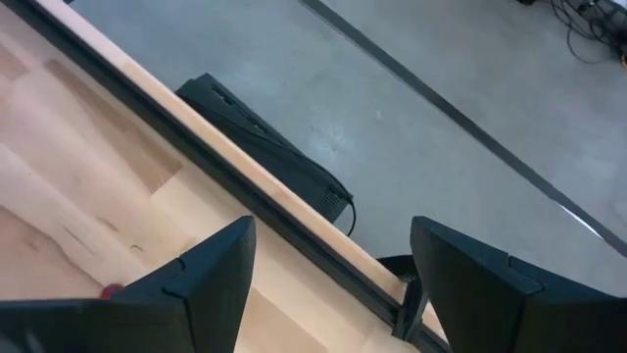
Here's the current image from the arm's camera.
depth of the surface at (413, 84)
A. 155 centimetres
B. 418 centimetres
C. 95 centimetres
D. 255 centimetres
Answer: A
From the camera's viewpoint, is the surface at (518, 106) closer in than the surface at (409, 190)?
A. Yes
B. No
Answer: B
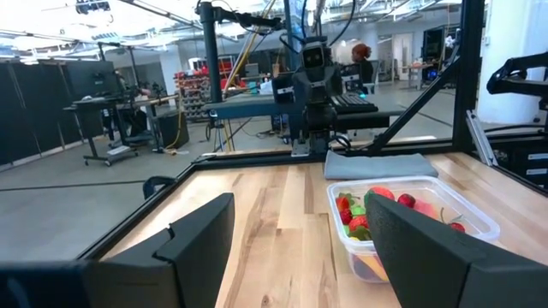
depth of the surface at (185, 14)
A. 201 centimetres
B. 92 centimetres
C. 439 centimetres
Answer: C
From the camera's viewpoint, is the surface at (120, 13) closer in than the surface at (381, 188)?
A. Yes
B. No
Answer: B
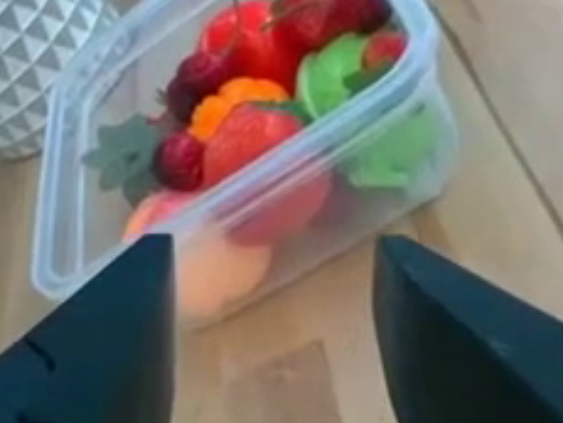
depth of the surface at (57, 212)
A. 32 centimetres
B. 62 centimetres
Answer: A
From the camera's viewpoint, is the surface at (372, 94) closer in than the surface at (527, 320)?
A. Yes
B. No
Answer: B
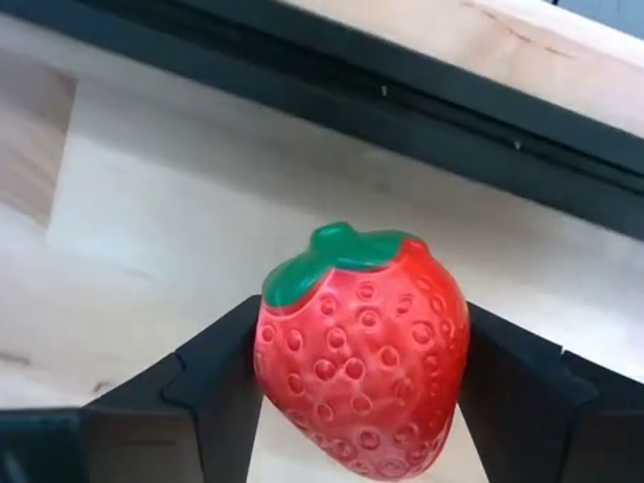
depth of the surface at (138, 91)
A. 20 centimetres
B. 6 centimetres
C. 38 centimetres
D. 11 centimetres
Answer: D
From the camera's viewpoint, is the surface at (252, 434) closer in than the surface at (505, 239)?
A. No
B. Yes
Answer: B
